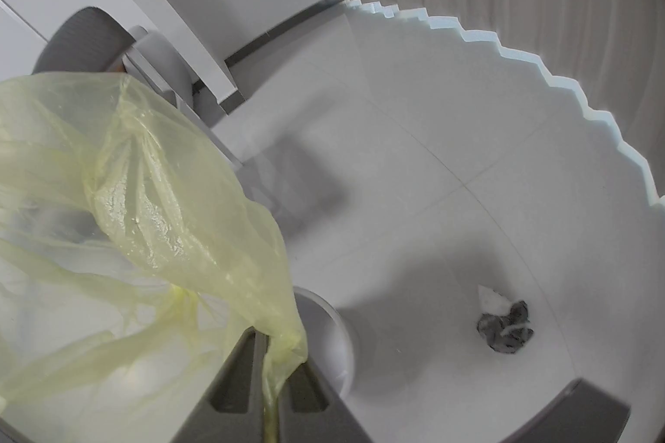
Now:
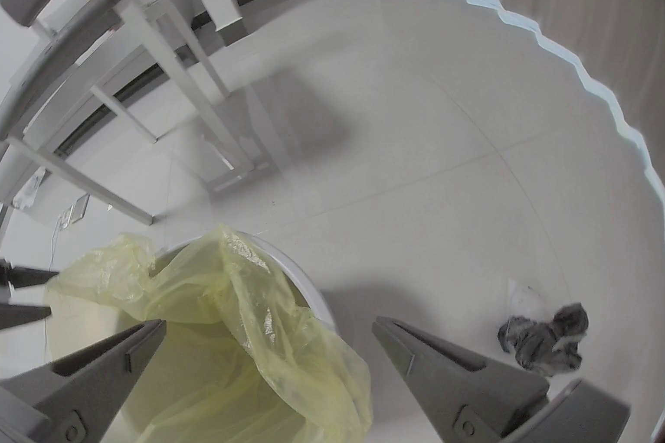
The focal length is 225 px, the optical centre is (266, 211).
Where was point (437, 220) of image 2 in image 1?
[419, 253]
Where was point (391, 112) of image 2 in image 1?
[375, 168]
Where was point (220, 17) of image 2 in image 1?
[216, 88]
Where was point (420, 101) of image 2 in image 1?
[398, 153]
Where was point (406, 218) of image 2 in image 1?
[395, 256]
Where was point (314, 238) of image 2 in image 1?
[331, 281]
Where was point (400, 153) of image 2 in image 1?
[385, 204]
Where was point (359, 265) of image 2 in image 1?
[366, 295]
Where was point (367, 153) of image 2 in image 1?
[361, 208]
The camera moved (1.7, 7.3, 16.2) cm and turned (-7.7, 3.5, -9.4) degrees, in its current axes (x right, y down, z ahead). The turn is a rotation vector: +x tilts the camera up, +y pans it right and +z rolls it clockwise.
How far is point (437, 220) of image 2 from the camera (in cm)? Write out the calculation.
In image 1: (419, 253)
Lens distortion: too large to triangulate
Depth ≈ 33.2 cm
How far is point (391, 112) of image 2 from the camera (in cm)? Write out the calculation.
In image 1: (375, 168)
Lens distortion: too large to triangulate
Depth ≈ 45.9 cm
